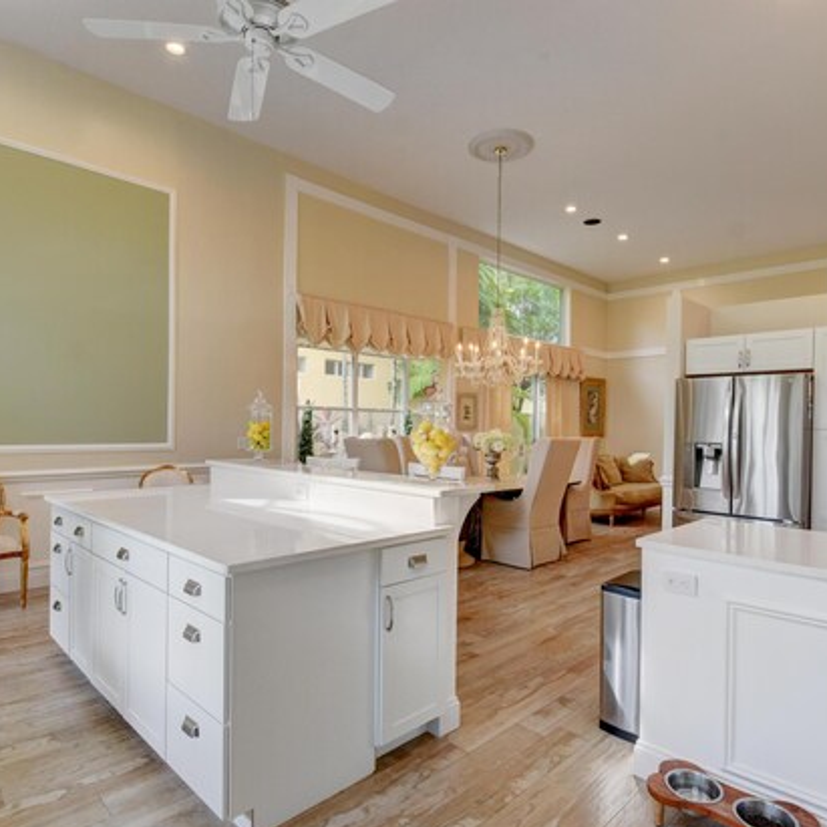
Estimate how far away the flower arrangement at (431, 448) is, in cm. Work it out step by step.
Edges: (453, 433), (425, 471)
Actual size ≈ 20.3 cm
Apparent size = √((453 - 425)² + (471 - 433)²) = 47 px
Focal length ≈ 560 px
Depth = focal length · actual size / apparent size = 560 · 20.3 / 47 = 241.9 cm
